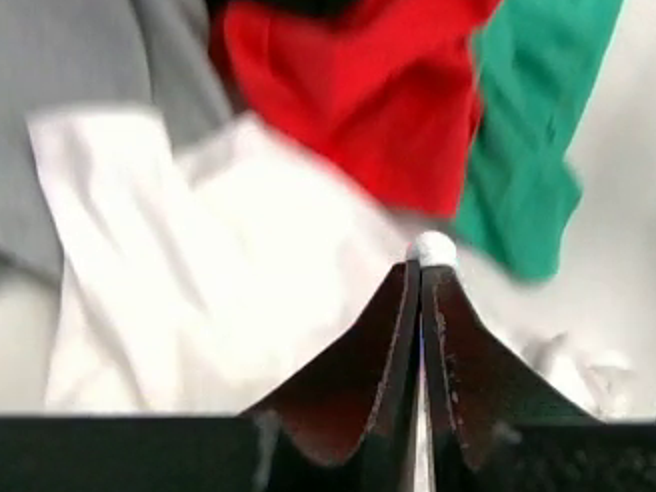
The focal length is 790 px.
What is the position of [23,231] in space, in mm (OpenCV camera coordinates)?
(-136, -8, 372)

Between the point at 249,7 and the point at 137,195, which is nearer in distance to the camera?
the point at 137,195

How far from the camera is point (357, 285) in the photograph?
16.24 inches

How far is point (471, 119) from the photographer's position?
414mm

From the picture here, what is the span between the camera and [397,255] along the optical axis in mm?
425

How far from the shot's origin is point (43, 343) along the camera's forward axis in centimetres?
37.1

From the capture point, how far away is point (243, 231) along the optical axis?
0.401m

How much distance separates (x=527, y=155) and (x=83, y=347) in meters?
0.245

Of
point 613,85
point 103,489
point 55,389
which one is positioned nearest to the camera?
point 103,489

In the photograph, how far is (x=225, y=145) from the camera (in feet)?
1.302

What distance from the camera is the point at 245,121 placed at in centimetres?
39.7

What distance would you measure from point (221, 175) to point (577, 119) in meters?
0.235

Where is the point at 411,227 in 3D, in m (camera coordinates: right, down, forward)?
(0.046, -0.011, 0.433)

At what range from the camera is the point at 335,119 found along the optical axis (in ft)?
1.336

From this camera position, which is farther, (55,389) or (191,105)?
(191,105)

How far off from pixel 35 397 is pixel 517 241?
0.247 metres

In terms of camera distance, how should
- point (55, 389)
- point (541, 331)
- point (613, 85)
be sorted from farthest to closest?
point (613, 85), point (541, 331), point (55, 389)

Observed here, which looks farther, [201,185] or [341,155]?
[341,155]

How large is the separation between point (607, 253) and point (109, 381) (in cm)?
28.3

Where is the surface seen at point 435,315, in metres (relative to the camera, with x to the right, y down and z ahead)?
(0.016, 0.010, 0.114)

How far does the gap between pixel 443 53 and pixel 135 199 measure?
0.167 metres

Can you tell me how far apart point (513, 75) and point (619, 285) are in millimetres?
140

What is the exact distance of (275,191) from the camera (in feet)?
1.327
